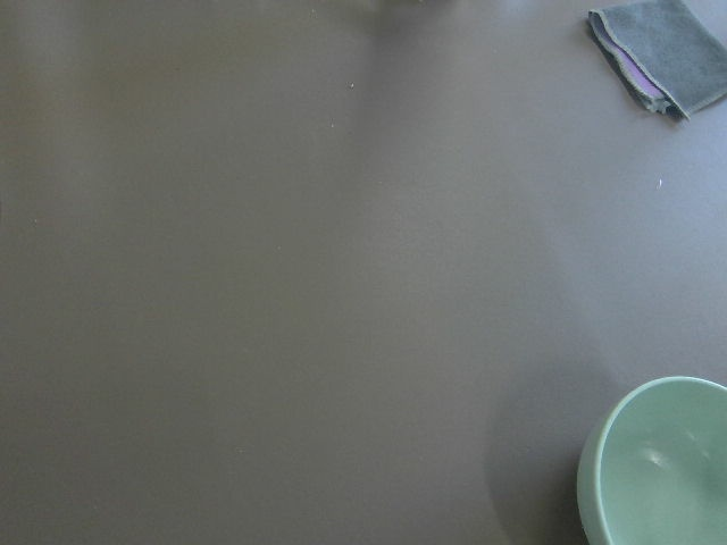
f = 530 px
I'd like the distance from the camera to point (11, 172). Measure in millimetres. Return JSON.
Answer: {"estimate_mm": 340}
am i right that point (384, 393) is further from camera than point (357, 182)
Return JSON.
Answer: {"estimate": false}
I want to know how far point (141, 133) is from the camera. Measure in millimetres. Return JSON.
Answer: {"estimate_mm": 369}
What's the camera depth reading for point (598, 78) (millimetres)? Return JSON.
Answer: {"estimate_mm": 475}
need distance point (141, 133) to point (671, 348)
Measure in millimetres. Return JSON.
Answer: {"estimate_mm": 403}
Along the viewing direction, how far away is point (671, 348) (millimetres)? Return JSON.
Answer: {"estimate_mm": 373}
